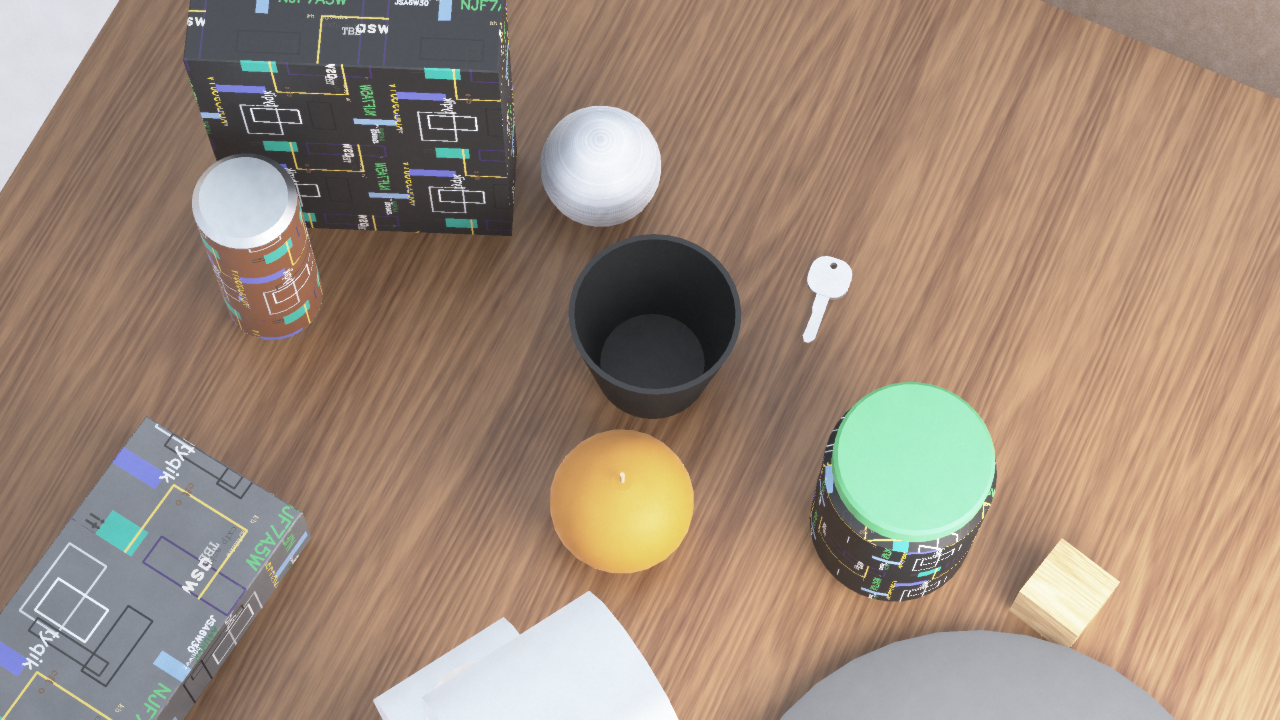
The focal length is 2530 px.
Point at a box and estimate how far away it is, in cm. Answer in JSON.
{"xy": [366, 106], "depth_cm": 127.3}
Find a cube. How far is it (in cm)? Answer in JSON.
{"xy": [1063, 595], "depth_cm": 131.0}
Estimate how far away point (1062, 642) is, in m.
1.327
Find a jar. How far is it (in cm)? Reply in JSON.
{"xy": [902, 491], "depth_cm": 124.6}
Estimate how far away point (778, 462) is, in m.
1.373
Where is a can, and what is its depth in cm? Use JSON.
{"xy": [258, 245], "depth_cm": 127.3}
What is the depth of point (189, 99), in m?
1.446
